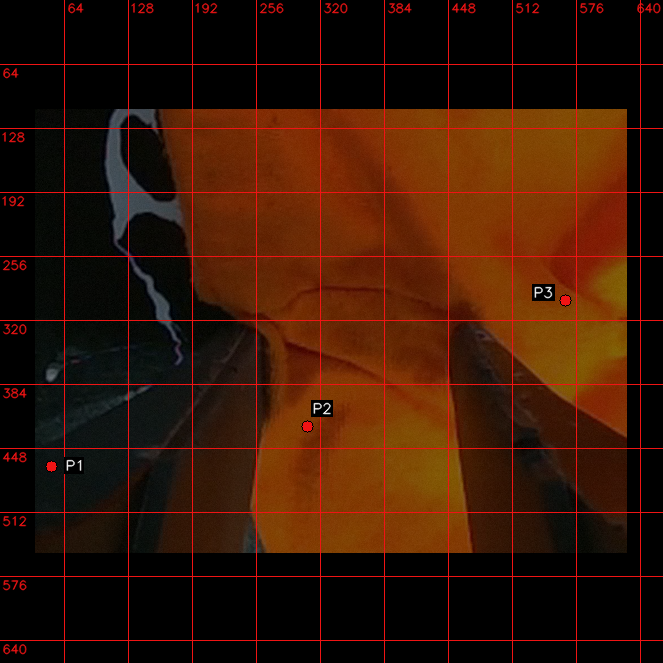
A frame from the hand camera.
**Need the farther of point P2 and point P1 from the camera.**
Point P2

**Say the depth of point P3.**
6.5 inches

